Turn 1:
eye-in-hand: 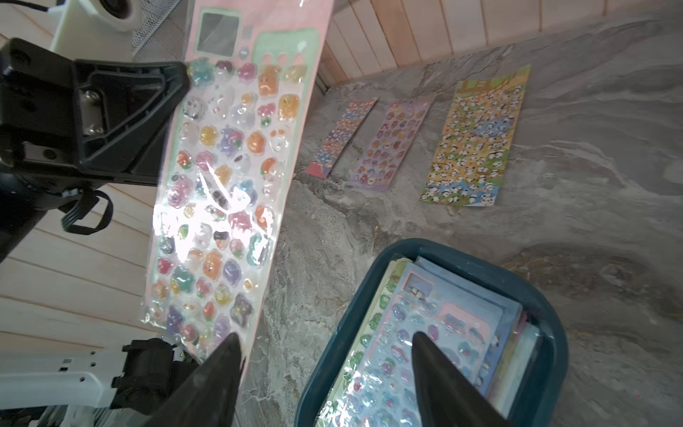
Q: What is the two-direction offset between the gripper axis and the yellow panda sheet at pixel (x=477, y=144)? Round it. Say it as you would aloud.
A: Right twenty-one centimetres, up two centimetres
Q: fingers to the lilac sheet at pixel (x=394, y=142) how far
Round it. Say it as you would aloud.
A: Forty-two centimetres
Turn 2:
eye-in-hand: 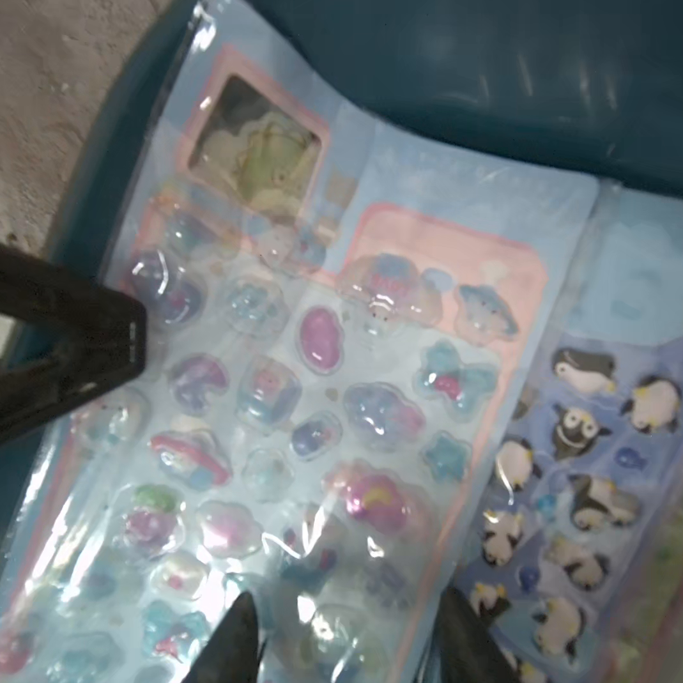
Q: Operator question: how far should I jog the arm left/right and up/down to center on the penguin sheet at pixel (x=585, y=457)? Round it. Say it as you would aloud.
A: Right five centimetres, up three centimetres
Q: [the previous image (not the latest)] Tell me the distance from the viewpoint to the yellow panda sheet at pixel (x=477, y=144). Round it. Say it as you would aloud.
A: Thirty-four centimetres
